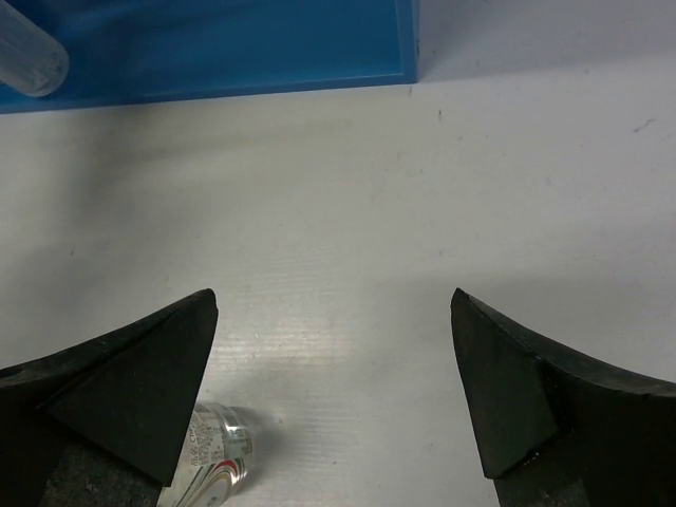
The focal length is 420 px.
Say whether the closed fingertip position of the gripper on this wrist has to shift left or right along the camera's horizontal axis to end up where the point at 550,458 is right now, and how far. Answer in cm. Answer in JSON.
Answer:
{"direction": "right", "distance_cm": 4.3}

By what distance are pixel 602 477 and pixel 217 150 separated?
1.217 feet

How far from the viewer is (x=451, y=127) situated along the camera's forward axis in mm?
335

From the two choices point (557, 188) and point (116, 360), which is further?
point (557, 188)

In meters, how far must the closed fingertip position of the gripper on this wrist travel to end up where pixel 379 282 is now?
0.155

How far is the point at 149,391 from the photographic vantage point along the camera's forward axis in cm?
10.1

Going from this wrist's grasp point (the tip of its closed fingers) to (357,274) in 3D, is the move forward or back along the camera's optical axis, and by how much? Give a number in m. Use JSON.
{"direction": "forward", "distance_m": 0.158}

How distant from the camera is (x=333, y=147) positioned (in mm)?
351

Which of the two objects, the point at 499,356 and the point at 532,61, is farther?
the point at 532,61

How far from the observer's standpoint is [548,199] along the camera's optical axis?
29.8 centimetres

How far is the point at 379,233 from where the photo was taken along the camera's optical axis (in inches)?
12.39

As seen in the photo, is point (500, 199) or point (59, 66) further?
point (59, 66)

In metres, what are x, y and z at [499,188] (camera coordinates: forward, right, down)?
(0.308, 0.113, -0.047)

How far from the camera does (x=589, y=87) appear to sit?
0.323 meters

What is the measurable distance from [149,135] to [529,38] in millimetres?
357

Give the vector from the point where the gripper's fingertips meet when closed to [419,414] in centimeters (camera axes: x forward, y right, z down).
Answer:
(11.6, 5.2, 8.6)

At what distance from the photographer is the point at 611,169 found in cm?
29.6

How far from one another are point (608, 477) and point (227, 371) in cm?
27.6

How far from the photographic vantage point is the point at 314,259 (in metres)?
0.318

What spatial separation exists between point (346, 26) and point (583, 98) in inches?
8.44

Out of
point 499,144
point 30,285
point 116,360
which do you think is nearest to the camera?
point 116,360

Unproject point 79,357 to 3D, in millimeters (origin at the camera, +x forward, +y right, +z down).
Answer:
(86, -56, 22)

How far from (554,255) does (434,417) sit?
0.136m

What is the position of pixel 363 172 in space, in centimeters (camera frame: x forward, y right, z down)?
(33.6, 1.4, -6.4)

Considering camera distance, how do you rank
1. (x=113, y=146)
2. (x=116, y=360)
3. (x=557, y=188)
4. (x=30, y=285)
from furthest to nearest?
(x=113, y=146) > (x=30, y=285) > (x=557, y=188) > (x=116, y=360)

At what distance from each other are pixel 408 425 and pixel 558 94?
0.275 metres

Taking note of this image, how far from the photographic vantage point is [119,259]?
1.165 ft
